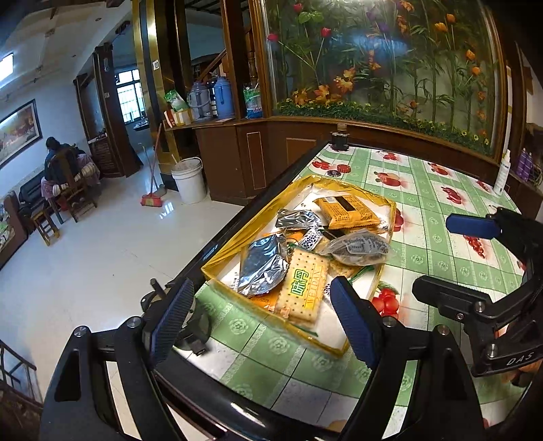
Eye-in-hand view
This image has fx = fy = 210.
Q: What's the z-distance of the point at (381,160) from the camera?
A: About 574 mm
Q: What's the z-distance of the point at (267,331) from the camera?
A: About 212 mm
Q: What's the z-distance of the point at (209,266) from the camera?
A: About 248 mm
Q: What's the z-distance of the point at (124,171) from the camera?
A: About 3006 mm
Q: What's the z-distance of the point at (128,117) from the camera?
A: About 3791 mm
